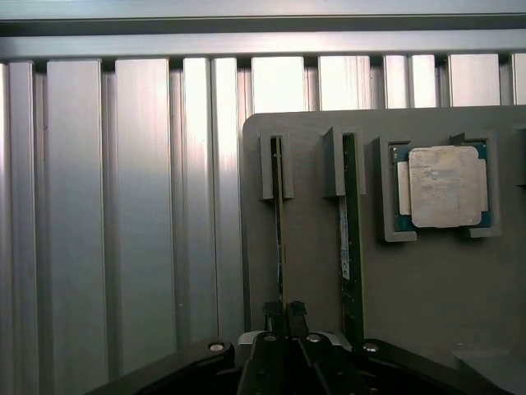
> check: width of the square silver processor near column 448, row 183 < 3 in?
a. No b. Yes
b
